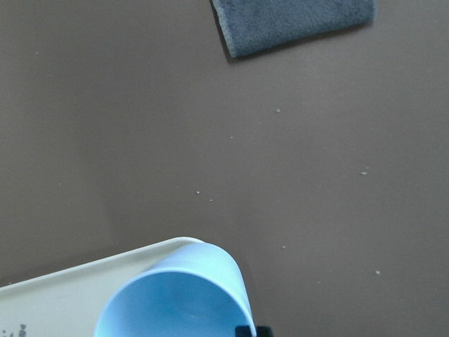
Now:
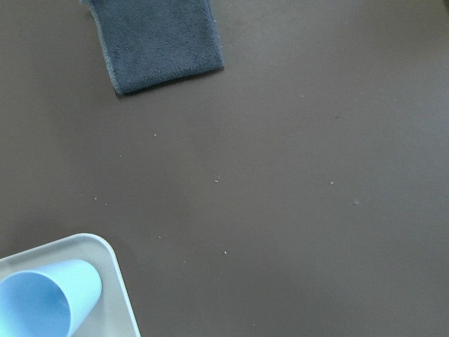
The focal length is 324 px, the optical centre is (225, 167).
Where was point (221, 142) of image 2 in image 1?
[370, 119]
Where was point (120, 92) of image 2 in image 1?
[234, 54]
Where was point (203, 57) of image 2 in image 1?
[350, 5]
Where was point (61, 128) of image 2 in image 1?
[156, 101]
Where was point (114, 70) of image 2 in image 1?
[229, 25]
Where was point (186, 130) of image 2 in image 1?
[321, 103]
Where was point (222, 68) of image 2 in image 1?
[373, 20]
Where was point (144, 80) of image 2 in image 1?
[269, 37]
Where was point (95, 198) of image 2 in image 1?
[198, 191]
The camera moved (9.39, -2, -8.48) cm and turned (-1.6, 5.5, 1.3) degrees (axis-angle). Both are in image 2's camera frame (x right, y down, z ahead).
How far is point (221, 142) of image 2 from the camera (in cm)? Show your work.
In image 1: (370, 119)
Lens distortion: small
Without the rotation = (370, 119) rotated by (1.6, -5.5, -1.3) degrees = (333, 109)
Shift in x = 333 - 221 = 112 px
Pixels from centre = 333 - 225 = 108 px
Depth = (focal length · move right - pixels from centre · move ahead) / shift = (324 · 9.39 - 108 · (-8.48)) / 112 = (3042.36 - (-915.84)) / 112 = 3958.2 / 112 = 35.3 cm
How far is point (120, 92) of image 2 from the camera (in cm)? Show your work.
In image 1: (234, 54)
Lens distortion: small
Without the rotation = (234, 54) rotated by (1.6, -5.5, -1.3) degrees = (200, 44)
Shift in x = 200 - 120 = 80 px
Pixels from centre = 200 - 225 = -25 px
Depth = (focal length · move right - pixels from centre · move ahead) / shift = (324 · 9.39 - (-25) · (-8.48)) / 80 = (3042.36 - 212) / 80 = 2830.36 / 80 = 35.4 cm
